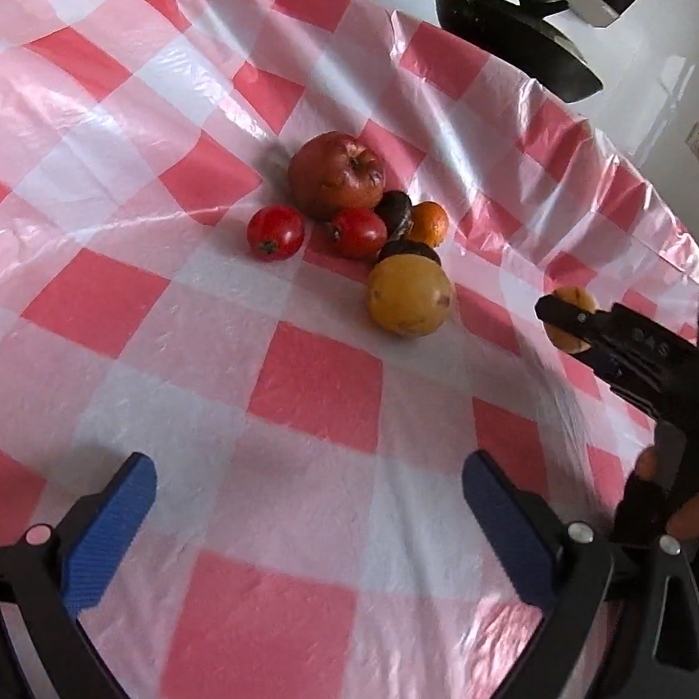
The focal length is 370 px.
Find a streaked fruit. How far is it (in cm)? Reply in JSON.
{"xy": [575, 302], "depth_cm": 19.8}
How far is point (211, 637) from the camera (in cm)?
8.6
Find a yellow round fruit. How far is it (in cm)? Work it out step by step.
Position in the image: (409, 296)
Endpoints: (367, 295), (452, 295)
Span in the image = 452 - 367 = 85 px
Real span ≈ 4.4 cm
Distance from the camera = focal length * real span / span in the image = 370 * 4.4 / 85 = 19.2 cm
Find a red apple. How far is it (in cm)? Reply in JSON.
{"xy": [337, 175], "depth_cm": 21.3}
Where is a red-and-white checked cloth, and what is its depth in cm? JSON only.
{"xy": [71, 293], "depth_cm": 14.7}
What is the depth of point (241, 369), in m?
0.155
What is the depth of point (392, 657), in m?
0.095
